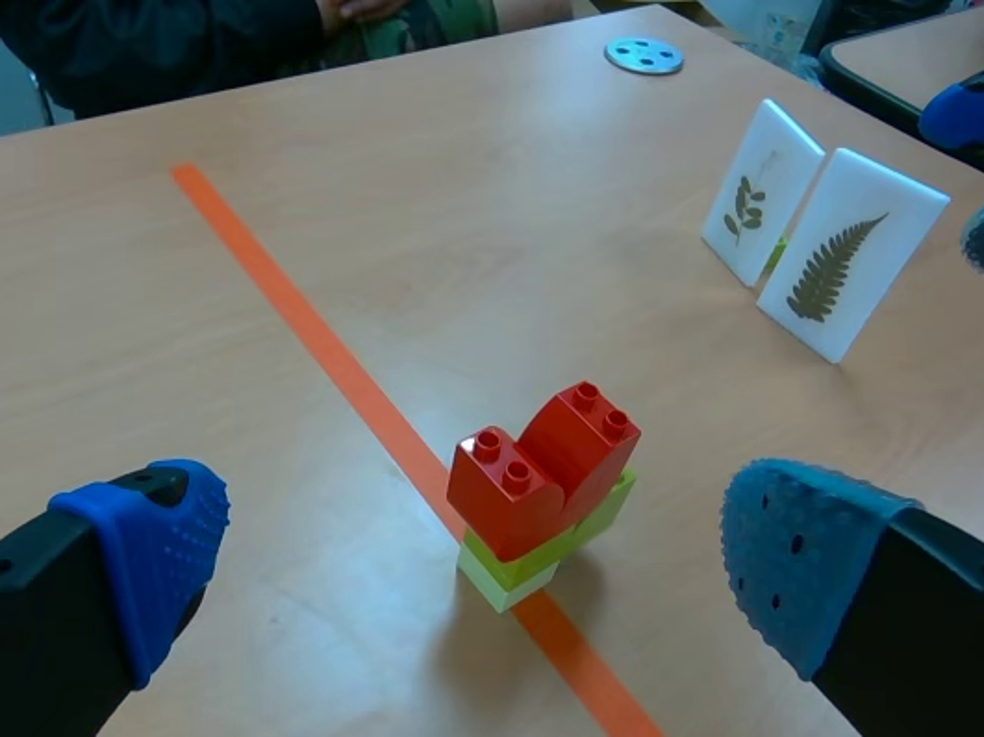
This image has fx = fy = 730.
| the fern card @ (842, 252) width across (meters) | 0.06 |
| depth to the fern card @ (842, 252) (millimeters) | 410 |
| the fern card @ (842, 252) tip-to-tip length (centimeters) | 10 |
